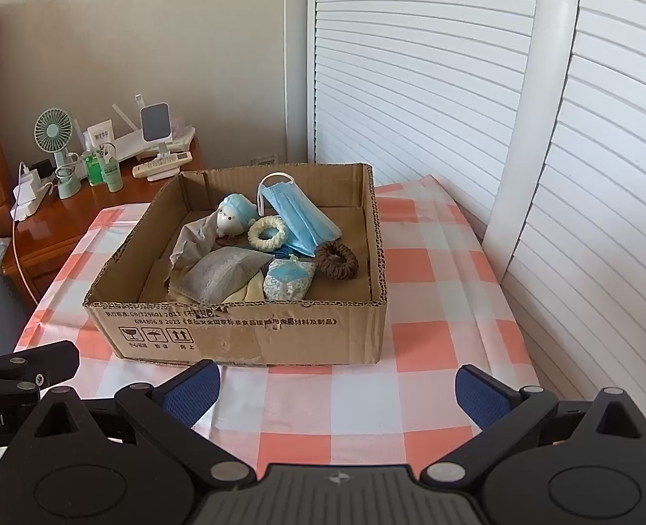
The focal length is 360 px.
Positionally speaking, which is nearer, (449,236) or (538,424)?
(538,424)

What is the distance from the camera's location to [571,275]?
0.325 metres

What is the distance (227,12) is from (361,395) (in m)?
0.963

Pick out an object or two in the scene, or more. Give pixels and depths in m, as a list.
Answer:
- floral blue pouch (288, 280): 0.336 m
- blue cap (242, 206): 0.413 m
- blue face mask (297, 216): 0.380 m
- open cardboard box (253, 332): 0.275 m
- checked tablecloth (430, 288): 0.379 m
- cream scrunchie (266, 233): 0.418 m

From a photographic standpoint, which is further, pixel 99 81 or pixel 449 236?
pixel 99 81

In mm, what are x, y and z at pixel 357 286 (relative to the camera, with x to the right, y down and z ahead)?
(34, 23, 359)

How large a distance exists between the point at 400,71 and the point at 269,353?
527 millimetres

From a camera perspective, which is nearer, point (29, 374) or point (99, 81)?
point (29, 374)

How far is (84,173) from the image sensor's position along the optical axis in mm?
747

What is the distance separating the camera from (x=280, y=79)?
962 mm

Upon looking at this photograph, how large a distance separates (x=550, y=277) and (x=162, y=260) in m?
0.445

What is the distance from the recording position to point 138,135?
0.816 m

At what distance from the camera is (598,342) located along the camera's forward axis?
0.984ft

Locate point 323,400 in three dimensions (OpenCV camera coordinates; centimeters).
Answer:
(-0.1, 11.3, 28.6)

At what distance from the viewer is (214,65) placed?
866 mm

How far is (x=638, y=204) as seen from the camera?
0.230m

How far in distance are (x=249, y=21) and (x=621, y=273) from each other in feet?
3.249

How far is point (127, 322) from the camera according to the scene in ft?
0.897
